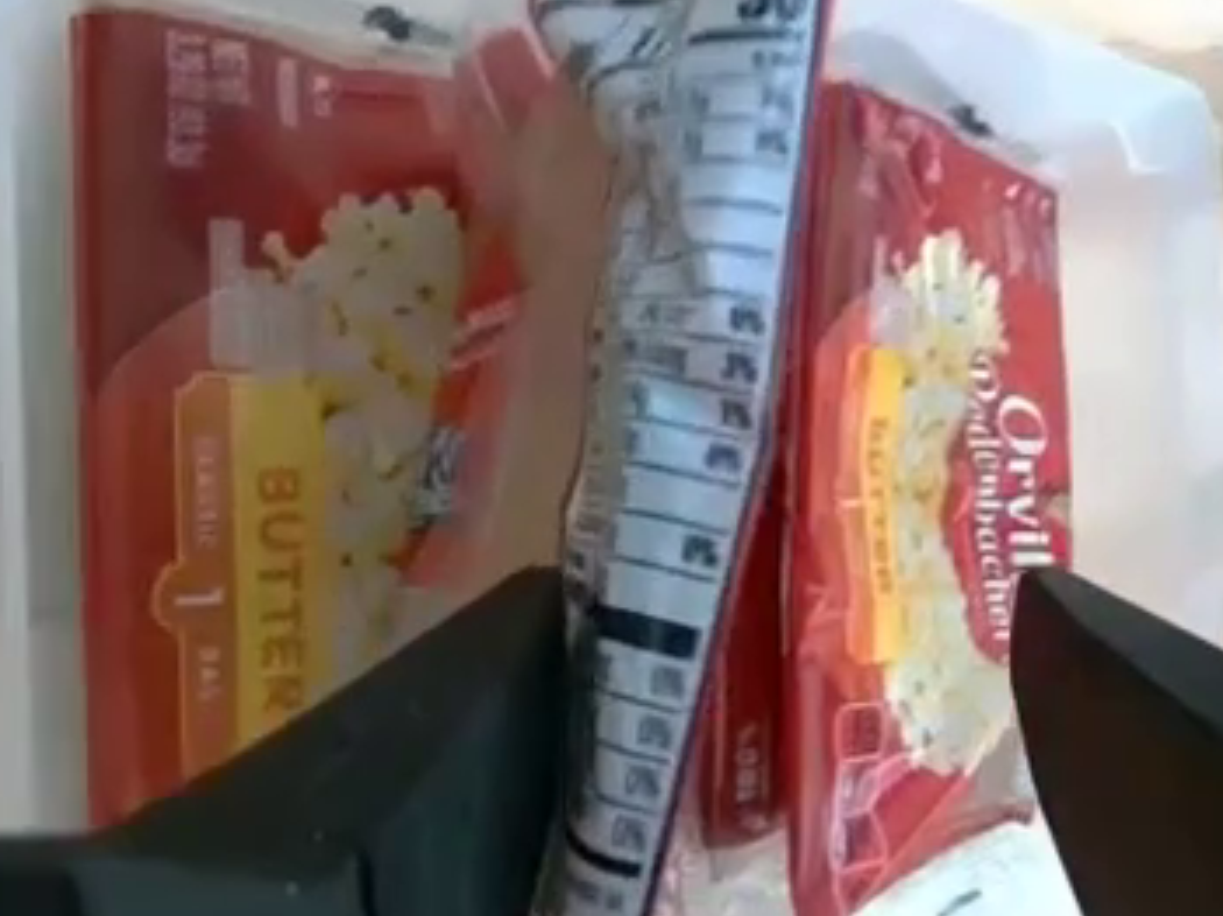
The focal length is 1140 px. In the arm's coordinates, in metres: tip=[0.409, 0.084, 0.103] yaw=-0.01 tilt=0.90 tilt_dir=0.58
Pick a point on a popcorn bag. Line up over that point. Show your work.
Popcorn bag: pixel (683, 386)
Where the gripper would land: (356, 585)
Offset right in the picture ≈ -0.020 m, ignoring height (the point only appears right of the landing spot because of the viewpoint)
Offset up in the picture ≈ 0.021 m
Picture right, in the arm's axes = (cos(yaw), sin(yaw)) = (cos(-0.01), sin(-0.01)) = (1.000, -0.010)
Picture up, in the arm's axes = (-sin(yaw), cos(yaw)) = (0.010, 1.000)
Move = offset right × picture right + offset up × picture up = -0.020 × (1.000, -0.010) + 0.021 × (0.010, 1.000) = (-0.020, 0.021) m
Target = tip + move = (0.409, 0.084) + (-0.020, 0.021) = (0.389, 0.105) m
Length of the move = √((-0.020)² + 0.021²) = 0.029 m
Lined up to begin with (within 0.02 m)? 0.029 ≥ 0.02, so no
